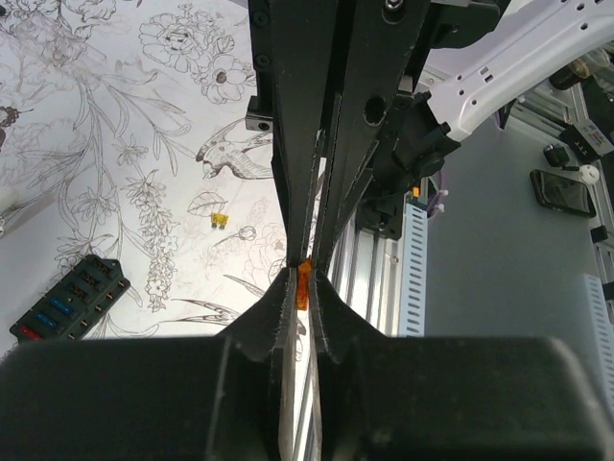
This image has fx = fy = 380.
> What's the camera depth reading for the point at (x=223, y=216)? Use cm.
45.8
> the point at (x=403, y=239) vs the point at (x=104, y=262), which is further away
point at (x=403, y=239)
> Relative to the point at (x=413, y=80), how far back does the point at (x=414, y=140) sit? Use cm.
29.1
